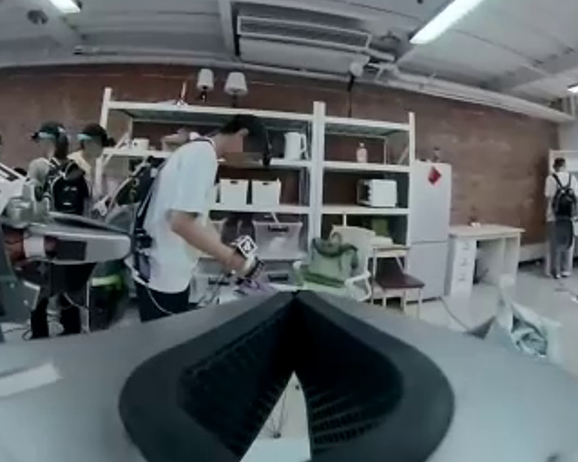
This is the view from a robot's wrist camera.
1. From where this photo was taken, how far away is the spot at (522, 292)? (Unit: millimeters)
2945 millimeters from the camera.
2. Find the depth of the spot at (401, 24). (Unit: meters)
Roughly 1.957 meters from the viewpoint.
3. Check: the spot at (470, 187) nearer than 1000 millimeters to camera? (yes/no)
No
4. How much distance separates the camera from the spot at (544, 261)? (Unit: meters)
It's 3.868 meters away.
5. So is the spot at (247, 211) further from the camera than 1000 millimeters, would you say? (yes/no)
Yes
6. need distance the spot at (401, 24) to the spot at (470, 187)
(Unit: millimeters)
~2585 millimeters
